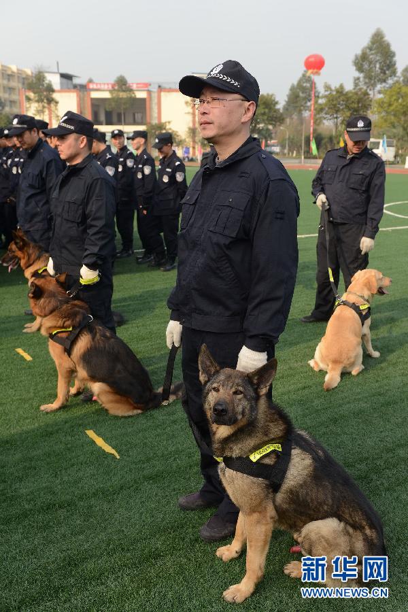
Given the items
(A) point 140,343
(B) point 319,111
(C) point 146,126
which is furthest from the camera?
(C) point 146,126

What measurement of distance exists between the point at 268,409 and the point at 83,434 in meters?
2.08

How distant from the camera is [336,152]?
608 cm

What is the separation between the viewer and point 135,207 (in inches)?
424

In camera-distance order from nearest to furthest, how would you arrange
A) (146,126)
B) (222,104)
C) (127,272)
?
(222,104)
(127,272)
(146,126)

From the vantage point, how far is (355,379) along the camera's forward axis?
16.1ft

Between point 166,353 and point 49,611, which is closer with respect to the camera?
point 49,611

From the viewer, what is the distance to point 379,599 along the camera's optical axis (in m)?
2.38

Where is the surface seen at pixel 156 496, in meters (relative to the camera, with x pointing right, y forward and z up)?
(-0.30, 3.14, -1.21)

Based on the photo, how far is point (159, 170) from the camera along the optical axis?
968cm

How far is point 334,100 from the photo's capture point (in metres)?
51.8

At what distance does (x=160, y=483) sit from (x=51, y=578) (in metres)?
0.94

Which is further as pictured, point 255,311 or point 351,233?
point 351,233

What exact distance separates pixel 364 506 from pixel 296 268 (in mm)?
1177

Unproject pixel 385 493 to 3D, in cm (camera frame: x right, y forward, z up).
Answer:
(114, 311, -118)

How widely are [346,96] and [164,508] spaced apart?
184 feet

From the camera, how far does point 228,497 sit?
2717 millimetres

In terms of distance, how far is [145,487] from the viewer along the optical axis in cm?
324

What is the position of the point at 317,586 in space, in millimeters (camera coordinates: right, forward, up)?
(565, 2447, -1391)

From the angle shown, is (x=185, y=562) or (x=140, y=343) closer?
(x=185, y=562)

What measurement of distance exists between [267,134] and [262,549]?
65.3m

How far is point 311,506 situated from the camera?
228cm

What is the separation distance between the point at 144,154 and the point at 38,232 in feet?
14.3
